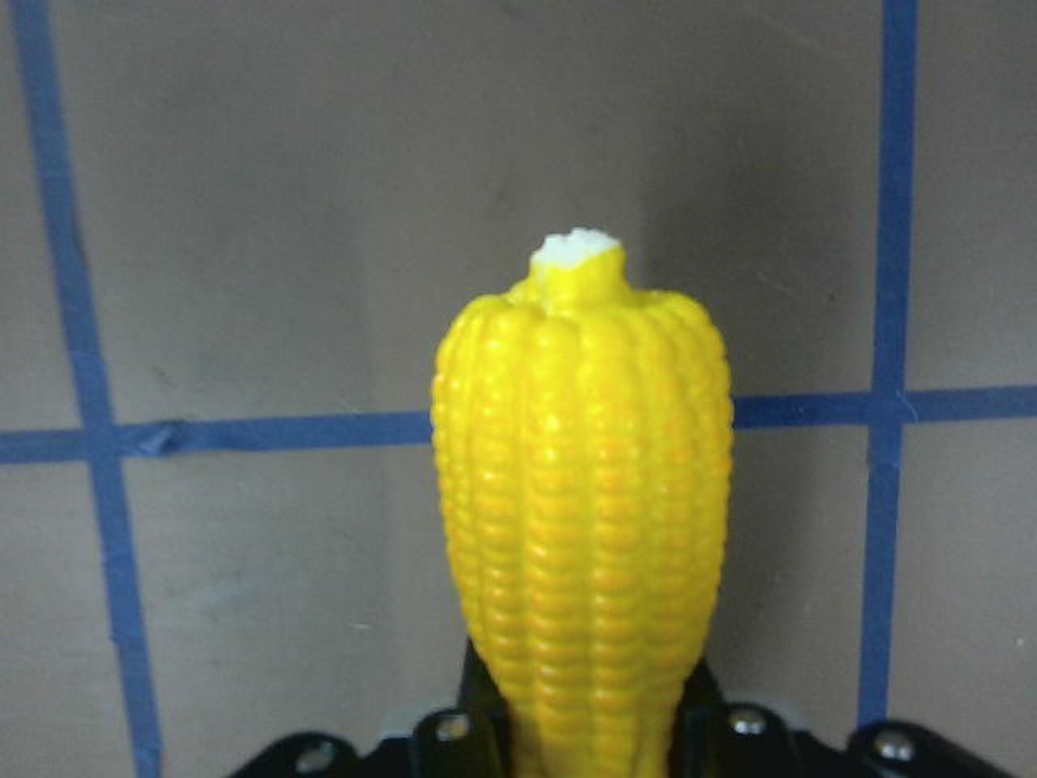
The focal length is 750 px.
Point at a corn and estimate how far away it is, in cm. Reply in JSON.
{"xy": [580, 388], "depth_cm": 10.5}
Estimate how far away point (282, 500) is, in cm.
22.7
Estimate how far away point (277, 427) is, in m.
0.223
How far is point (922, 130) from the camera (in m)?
0.212
